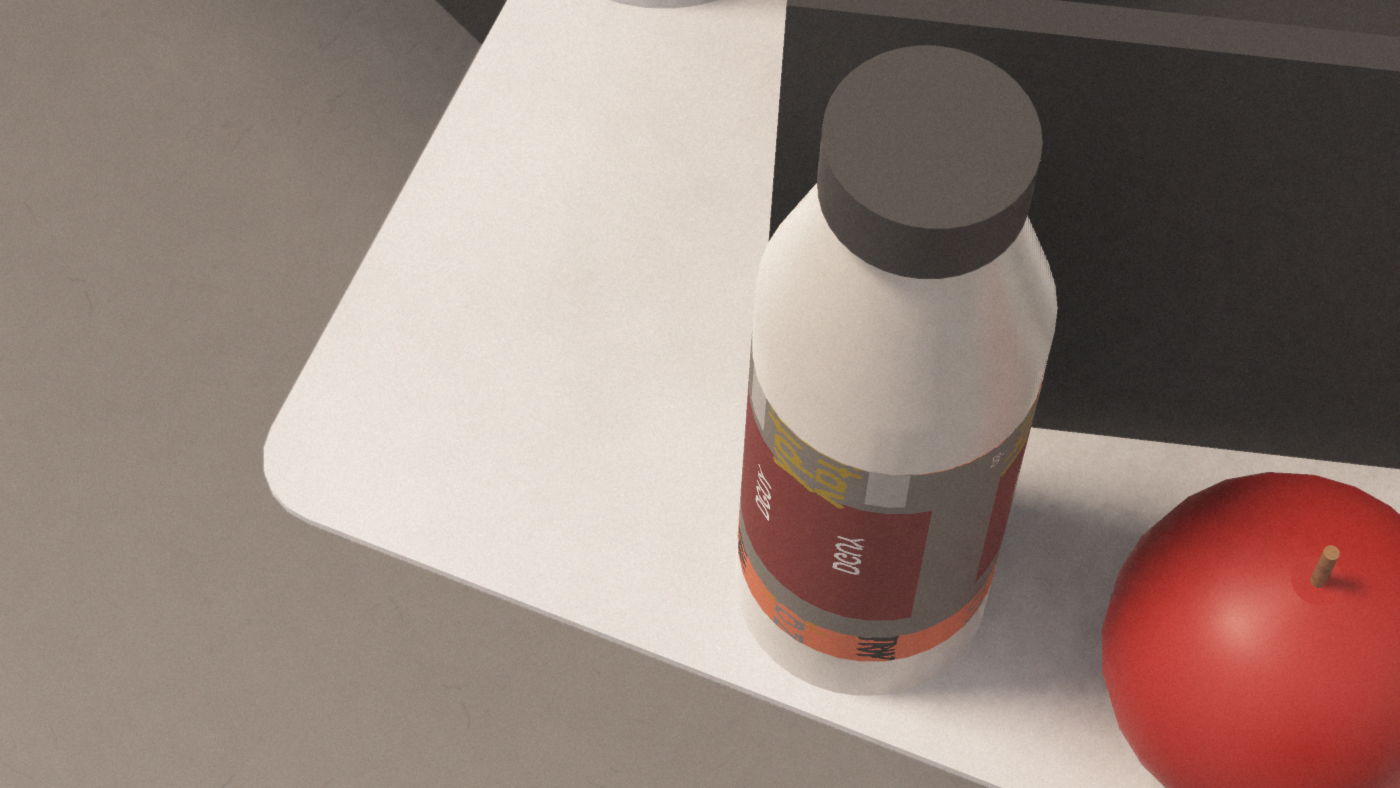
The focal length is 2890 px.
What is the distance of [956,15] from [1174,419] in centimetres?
12.2

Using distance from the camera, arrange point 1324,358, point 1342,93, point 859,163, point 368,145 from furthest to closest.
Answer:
point 368,145 > point 1324,358 > point 1342,93 > point 859,163

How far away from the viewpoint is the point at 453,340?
0.539m

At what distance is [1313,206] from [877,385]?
89 millimetres

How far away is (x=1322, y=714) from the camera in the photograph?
1.484 ft

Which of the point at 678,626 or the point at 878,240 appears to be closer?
the point at 878,240

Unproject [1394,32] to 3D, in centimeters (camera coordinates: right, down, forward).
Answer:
(13.8, -7.2, 57.3)

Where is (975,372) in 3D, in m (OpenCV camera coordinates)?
(0.040, -0.003, 0.415)

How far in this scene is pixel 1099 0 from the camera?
1.889 ft

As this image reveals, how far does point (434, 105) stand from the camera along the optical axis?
138.3 cm

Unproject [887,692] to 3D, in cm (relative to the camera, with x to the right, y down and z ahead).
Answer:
(3.3, 5.2, 50.5)

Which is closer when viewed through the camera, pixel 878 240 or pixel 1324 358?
pixel 878 240

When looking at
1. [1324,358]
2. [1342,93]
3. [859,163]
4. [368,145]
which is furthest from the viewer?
[368,145]

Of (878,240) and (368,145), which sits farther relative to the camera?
(368,145)

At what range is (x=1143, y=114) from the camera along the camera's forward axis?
0.442 metres

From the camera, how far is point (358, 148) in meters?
1.370

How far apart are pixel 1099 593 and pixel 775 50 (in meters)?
0.131

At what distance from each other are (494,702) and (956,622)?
2.498ft

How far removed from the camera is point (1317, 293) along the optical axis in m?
0.481

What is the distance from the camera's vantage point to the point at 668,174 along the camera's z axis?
557 mm

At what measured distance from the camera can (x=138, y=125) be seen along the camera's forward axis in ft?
4.509

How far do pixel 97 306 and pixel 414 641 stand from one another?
0.741ft

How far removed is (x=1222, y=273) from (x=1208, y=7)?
0.371 ft
